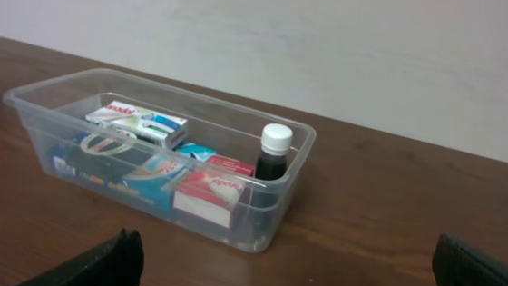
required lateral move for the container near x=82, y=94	Left
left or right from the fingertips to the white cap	Left
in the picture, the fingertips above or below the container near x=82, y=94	Below
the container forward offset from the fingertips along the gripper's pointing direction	30.0 cm
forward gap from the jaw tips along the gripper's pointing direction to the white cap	19.3 cm
